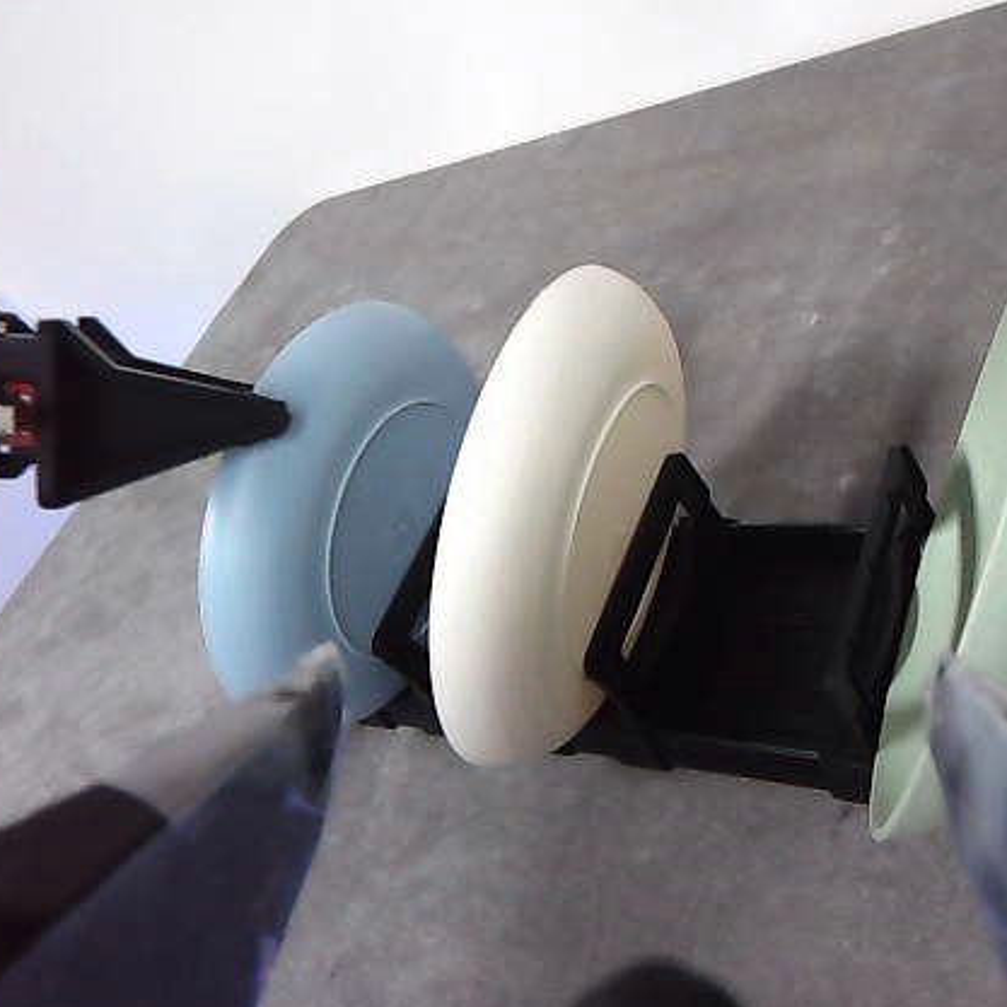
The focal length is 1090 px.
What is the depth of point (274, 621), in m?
0.456
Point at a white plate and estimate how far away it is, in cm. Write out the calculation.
Pixel: (580, 411)
Edge pixels: (472, 761), (625, 278)
Size in the image = sqrt((625 - 472)**2 + (761 - 278)**2) = 507 px
True size ~ 18.4 cm
Distance = focal length * true size / size in the image = 1090 * 18.4 / 507 = 39.6 cm
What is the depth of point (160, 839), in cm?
8.8
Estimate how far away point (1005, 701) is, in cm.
11.8
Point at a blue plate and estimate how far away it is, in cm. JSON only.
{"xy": [322, 513], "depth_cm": 46.5}
